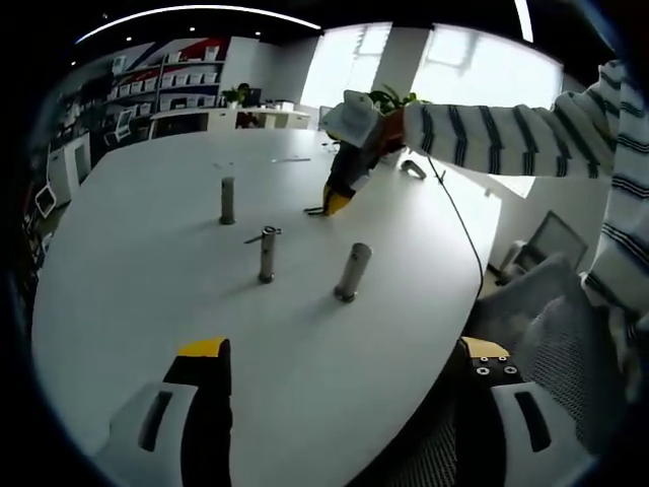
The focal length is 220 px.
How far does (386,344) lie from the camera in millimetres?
197

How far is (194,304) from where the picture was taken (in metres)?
0.170

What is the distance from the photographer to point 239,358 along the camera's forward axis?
147mm

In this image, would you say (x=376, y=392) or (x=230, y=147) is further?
(x=230, y=147)

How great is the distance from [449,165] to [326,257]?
8.106 ft

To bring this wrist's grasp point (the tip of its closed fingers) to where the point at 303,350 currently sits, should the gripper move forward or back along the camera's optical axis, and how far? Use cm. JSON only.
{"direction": "forward", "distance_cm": 5.6}

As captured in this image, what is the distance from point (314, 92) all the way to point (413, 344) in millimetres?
4373

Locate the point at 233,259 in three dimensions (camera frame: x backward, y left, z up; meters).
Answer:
(-0.233, 0.125, -0.013)

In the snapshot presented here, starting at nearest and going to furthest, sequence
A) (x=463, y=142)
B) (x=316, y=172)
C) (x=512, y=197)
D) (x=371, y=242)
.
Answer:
(x=463, y=142), (x=371, y=242), (x=316, y=172), (x=512, y=197)

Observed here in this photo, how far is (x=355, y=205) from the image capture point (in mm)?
431

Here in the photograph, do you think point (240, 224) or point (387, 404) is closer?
point (387, 404)

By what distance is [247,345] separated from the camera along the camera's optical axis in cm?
15.9

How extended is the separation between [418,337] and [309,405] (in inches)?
5.37

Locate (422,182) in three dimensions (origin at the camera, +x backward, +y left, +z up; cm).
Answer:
(-81.6, -34.3, 27.5)

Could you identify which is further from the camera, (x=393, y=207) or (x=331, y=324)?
(x=393, y=207)

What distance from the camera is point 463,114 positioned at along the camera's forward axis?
0.684ft

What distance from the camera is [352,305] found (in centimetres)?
22.6

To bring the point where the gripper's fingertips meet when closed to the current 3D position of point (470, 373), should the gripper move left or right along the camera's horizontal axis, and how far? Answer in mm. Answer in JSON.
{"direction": "right", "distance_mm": 53}

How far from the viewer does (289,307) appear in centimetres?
20.4

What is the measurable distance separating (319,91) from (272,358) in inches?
168.40

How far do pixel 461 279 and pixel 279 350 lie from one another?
306mm

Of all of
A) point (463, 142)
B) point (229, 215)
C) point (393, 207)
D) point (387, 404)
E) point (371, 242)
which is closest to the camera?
point (387, 404)

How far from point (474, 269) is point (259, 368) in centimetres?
39.7

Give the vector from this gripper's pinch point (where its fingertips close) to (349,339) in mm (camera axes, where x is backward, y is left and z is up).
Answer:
(-77, -6, -28)

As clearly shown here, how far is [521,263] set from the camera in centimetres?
110.7

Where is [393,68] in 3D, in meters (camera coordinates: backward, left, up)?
(-2.058, -0.728, 2.403)

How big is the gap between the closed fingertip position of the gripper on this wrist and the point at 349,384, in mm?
69
